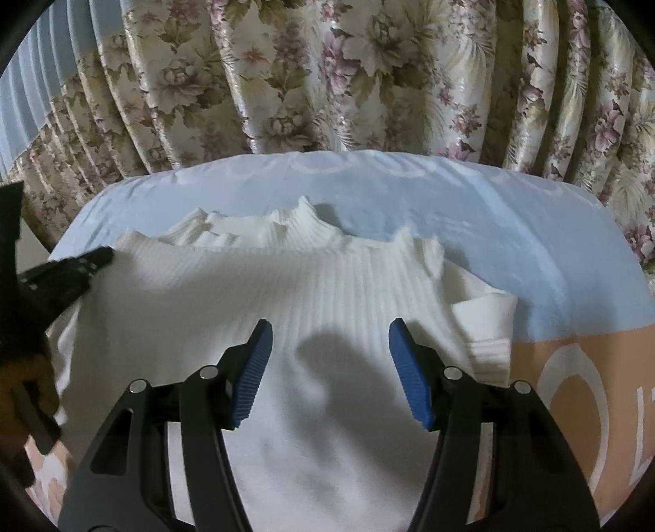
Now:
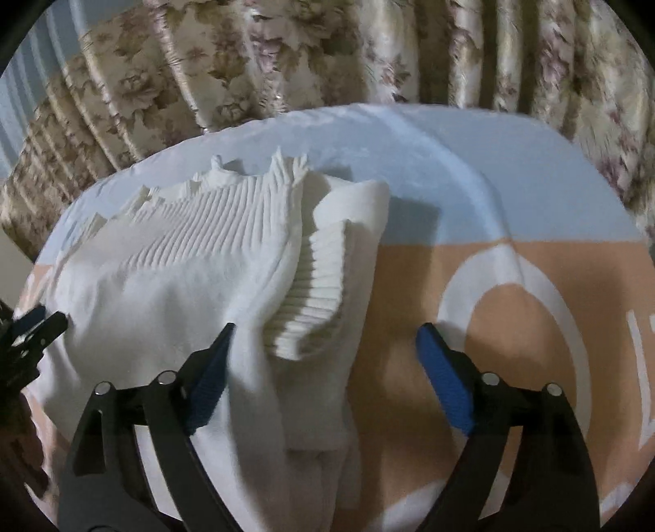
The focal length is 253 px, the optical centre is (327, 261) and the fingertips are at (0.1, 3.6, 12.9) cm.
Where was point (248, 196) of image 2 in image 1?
[370, 274]
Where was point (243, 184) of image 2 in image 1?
[358, 254]
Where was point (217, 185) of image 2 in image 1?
[316, 243]
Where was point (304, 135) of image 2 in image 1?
[399, 189]
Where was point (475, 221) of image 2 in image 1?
[556, 320]
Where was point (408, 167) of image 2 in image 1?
[508, 257]
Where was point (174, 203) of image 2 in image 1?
[257, 250]
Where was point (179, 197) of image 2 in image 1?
[261, 242]
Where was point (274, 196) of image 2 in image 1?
[412, 287]
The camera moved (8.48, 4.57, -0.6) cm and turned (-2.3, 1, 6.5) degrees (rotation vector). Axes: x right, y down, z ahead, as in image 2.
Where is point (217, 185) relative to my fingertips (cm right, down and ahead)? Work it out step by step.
Match in image 1: (316, 243)
Lens distortion: too large to triangulate
Depth by eye ≈ 20.5 cm
Right of the camera ≈ -9.9 cm
Down from the camera ≈ -6.8 cm
From the fingertips = (right, down, depth) − fingertips = (-9.9, -6.8, 20.5) − (0.1, 3.6, 12.9) = (-10.0, -10.4, 7.6) cm
Between the fingers? no
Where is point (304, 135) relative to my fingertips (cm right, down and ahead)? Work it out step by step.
Match in image 1: (399, 189)
Lens distortion: too large to triangulate
Depth by eye ≈ 24.6 cm
Right of the camera ≈ -2.5 cm
Down from the camera ≈ -13.4 cm
From the fingertips = (right, down, depth) − fingertips = (-2.5, -13.4, 24.6) − (0.1, 3.6, 12.9) = (-2.6, -17.0, 11.7) cm
Between the fingers? no
